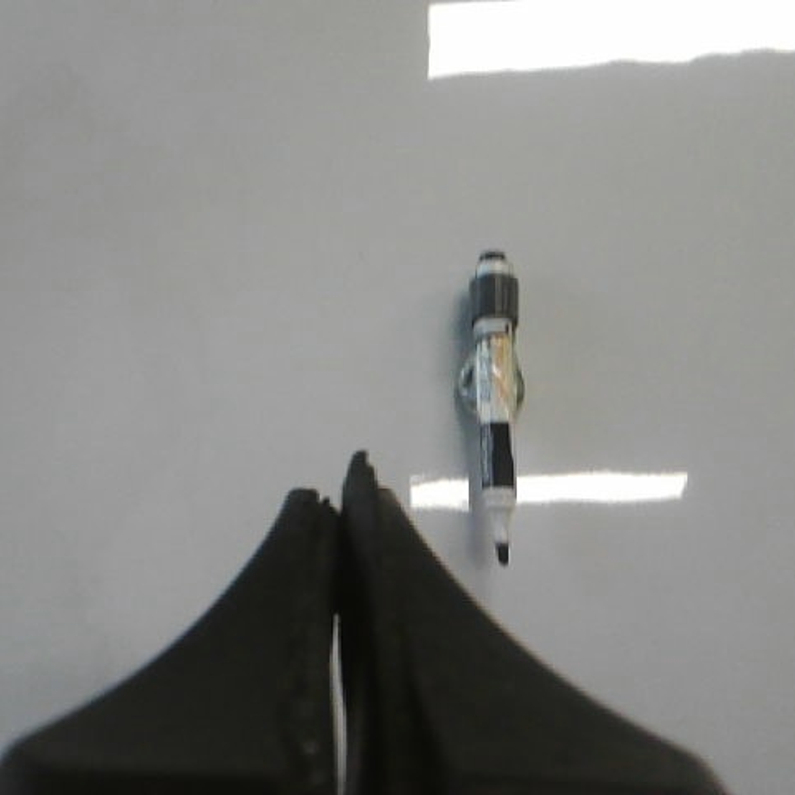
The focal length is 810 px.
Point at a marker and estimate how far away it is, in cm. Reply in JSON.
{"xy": [492, 371], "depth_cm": 36.3}
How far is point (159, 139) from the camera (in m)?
0.412
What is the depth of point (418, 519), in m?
0.370
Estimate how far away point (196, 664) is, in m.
0.073
